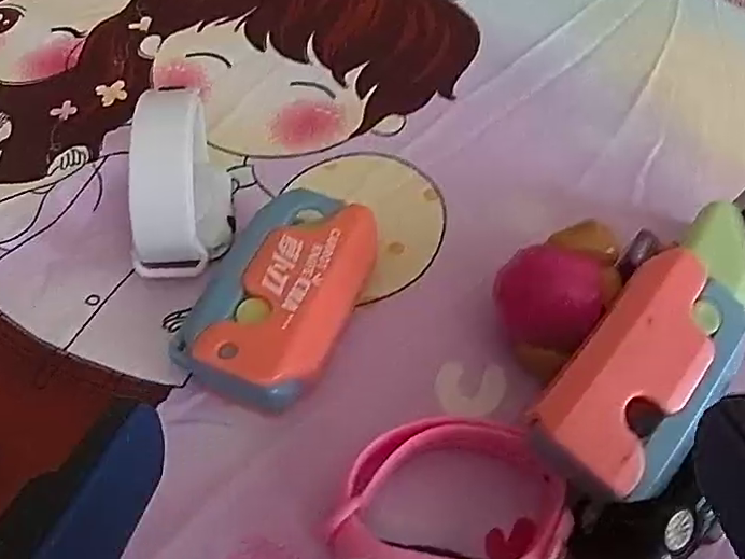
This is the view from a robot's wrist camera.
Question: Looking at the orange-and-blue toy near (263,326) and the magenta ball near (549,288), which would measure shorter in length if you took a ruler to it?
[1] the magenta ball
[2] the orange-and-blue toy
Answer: 1

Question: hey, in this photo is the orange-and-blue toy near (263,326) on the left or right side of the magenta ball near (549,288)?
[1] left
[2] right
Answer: 1

